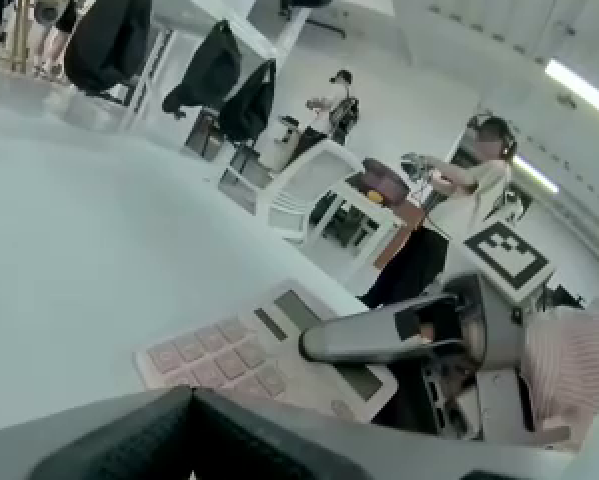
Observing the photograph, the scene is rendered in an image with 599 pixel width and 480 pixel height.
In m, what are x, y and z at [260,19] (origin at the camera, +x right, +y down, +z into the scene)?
(-0.390, -3.625, 4.409)

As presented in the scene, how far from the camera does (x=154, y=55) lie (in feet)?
3.607

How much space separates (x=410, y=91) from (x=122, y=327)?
477.2 centimetres

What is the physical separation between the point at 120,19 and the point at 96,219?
39.0 centimetres

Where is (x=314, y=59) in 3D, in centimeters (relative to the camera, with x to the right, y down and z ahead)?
(36.7, -269.7, 435.6)

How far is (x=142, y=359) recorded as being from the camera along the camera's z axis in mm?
158

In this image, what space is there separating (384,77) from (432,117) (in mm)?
842

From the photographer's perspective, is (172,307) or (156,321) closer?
(156,321)

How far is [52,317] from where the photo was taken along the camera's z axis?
136 millimetres

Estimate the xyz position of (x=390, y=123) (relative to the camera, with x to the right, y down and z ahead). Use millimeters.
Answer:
(1299, -1570, 4224)

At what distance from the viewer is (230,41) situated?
0.637 meters

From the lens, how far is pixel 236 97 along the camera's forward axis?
2.862 feet

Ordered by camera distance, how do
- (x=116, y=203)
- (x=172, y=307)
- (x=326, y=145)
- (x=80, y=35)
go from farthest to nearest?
1. (x=326, y=145)
2. (x=80, y=35)
3. (x=116, y=203)
4. (x=172, y=307)

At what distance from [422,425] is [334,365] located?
7.6 centimetres

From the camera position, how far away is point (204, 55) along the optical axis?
591 millimetres

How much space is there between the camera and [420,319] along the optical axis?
230 millimetres

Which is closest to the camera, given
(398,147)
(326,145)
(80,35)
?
(80,35)

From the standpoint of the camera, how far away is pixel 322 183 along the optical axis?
1.497 m

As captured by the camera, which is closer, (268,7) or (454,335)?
(454,335)

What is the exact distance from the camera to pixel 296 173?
1261 millimetres

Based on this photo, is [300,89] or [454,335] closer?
[454,335]

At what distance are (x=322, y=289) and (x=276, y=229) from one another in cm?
96.0

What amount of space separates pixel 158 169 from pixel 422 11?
3809mm
